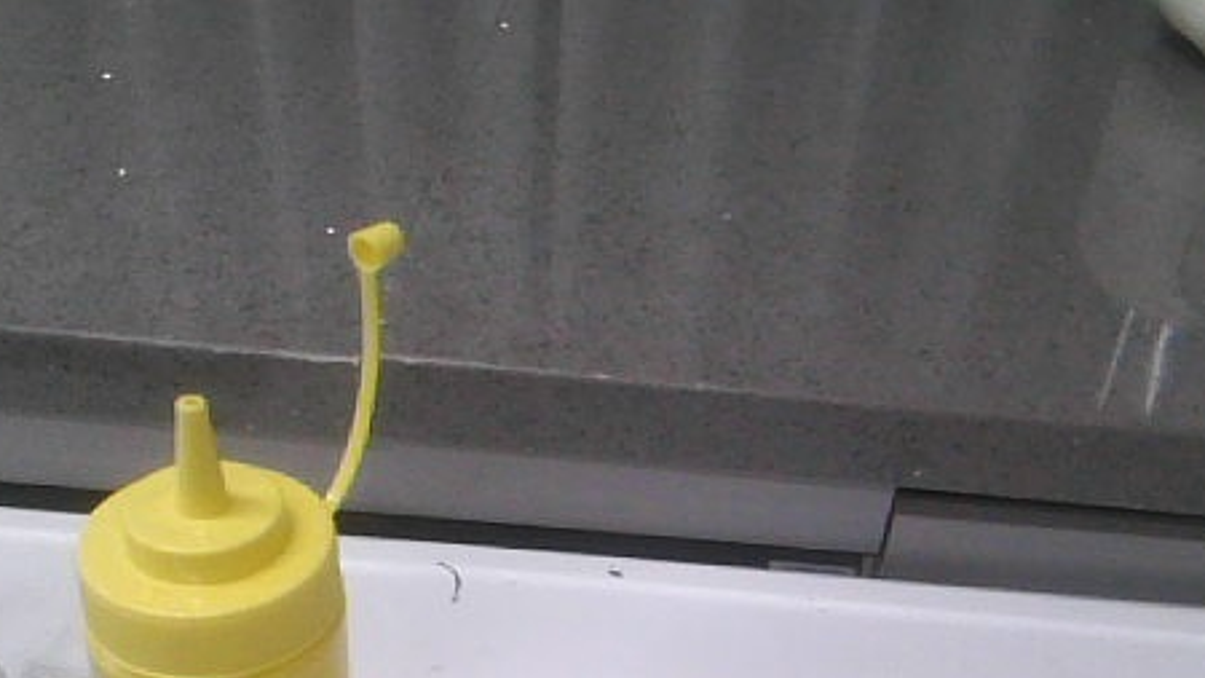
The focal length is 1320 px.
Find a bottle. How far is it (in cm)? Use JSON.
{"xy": [212, 588], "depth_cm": 30.3}
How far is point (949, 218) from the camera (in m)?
0.67
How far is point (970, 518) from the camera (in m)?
0.57
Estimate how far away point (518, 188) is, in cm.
66.1
